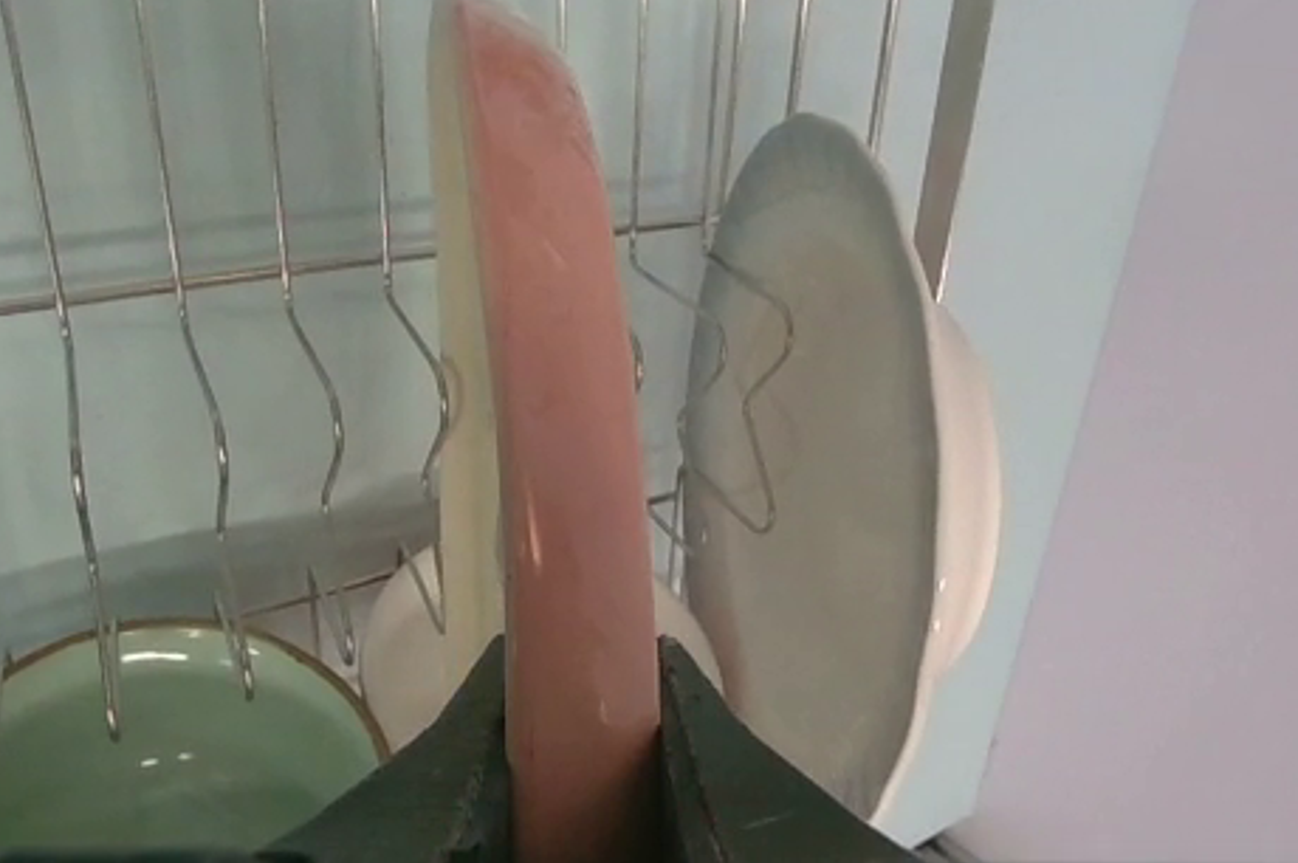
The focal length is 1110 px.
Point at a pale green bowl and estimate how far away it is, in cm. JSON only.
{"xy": [213, 768], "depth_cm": 31.7}
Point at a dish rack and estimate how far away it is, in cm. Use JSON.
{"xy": [709, 1], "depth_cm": 37.9}
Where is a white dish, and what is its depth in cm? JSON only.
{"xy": [842, 607], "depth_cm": 30.4}
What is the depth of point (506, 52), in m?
0.120
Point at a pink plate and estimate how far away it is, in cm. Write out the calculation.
Position in the image: (582, 712)
Endpoints: (505, 582), (648, 571)
Apparent size = sqrt((648 - 505)^2 + (582 - 571)^2) = 143 px
True size ≈ 1.3 cm
Distance from the camera = focal length * true size / apparent size = 1110 * 1.3 / 143 = 10.1 cm
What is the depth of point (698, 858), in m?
0.072
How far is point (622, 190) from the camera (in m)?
0.392
